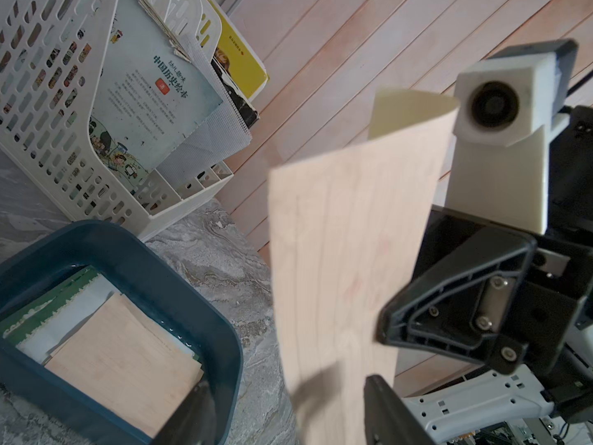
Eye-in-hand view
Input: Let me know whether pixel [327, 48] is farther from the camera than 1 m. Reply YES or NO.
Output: NO
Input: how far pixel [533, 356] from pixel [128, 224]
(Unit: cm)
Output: Around 37.8 cm.
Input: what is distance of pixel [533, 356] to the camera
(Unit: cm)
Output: Roughly 14.0 cm.
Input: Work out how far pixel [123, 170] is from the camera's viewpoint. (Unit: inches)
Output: 13.7 in from the camera.
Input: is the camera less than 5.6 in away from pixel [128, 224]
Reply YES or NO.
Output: NO
